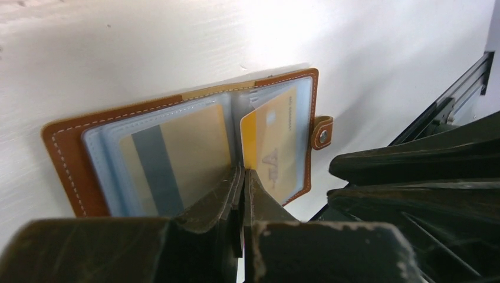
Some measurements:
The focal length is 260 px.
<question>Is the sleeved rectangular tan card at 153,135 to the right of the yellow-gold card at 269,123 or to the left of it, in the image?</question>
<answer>left</answer>
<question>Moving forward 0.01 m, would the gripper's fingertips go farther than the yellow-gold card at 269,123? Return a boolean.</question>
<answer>false</answer>
